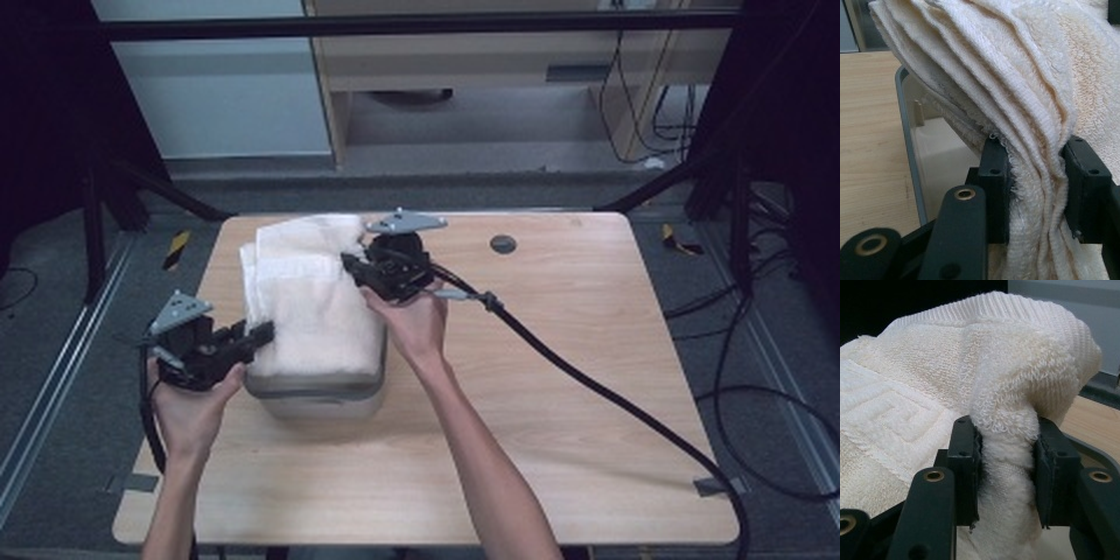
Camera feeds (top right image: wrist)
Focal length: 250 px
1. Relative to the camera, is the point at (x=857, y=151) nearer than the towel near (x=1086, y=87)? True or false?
false
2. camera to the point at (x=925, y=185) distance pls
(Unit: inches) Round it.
11 inches
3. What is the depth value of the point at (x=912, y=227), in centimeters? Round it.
25 centimeters
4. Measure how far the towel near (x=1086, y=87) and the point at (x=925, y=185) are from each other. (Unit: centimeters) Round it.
22 centimeters
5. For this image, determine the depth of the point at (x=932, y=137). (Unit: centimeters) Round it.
33 centimeters
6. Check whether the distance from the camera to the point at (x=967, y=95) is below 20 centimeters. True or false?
true
